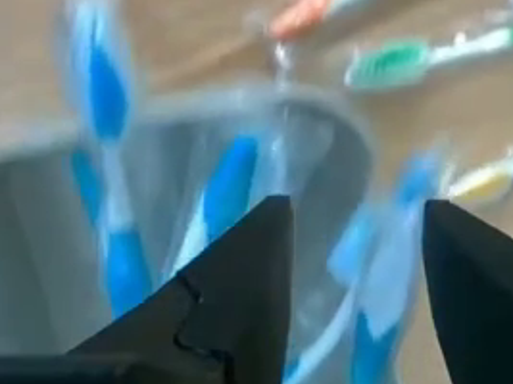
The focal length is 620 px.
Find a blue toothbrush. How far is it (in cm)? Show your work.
Position in the image: (392, 273)
Endpoints: (360, 302), (409, 312)
Span in the image = sqrt((409 - 360)^2 + (312 - 302)^2) = 50 px
True span: about 1.5 cm
Depth = focal length * true span / span in the image = 620 * 1.5 / 50 = 18.6 cm
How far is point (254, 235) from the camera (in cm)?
8.4
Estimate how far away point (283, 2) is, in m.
0.233
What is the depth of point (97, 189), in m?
0.163
